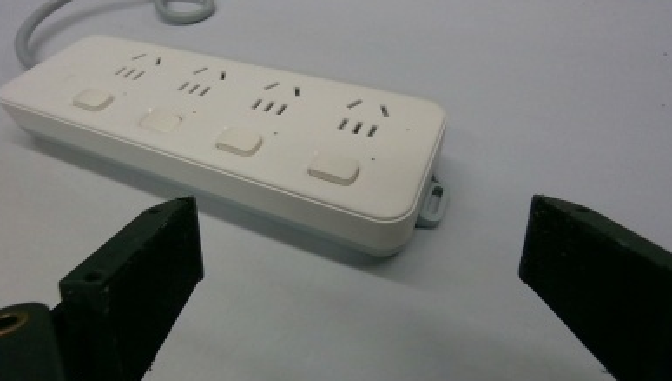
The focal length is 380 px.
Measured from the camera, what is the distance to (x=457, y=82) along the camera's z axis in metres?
0.219

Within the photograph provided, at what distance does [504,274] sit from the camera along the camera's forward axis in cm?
14.2

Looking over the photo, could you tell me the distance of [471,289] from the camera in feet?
0.453

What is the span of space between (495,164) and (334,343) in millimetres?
110

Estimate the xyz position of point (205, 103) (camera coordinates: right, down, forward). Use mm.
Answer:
(-59, -40, 170)

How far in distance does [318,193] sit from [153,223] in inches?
2.60

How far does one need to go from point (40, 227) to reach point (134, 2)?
0.784 ft

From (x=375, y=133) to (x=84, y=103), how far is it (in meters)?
0.136

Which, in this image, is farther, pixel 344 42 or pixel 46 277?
pixel 344 42

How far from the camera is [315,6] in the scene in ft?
0.966

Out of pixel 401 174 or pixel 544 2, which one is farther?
pixel 544 2

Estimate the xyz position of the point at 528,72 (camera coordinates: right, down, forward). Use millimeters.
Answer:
(113, -69, 223)

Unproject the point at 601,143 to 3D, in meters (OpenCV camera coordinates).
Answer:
(0.127, -0.023, 0.183)

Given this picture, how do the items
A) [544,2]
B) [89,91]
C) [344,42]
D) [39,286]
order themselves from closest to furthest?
[39,286] < [89,91] < [344,42] < [544,2]

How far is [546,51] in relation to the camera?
9.31 inches

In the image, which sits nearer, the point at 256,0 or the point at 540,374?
the point at 540,374

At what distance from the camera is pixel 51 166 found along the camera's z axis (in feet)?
0.615

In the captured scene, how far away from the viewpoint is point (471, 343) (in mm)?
126

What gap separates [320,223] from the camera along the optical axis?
14.0 centimetres

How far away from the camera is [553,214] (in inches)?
3.42

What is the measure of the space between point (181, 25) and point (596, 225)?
11.83 inches

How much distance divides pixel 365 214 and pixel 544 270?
0.184 feet

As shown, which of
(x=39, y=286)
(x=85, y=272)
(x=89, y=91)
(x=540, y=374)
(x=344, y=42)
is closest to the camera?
(x=85, y=272)
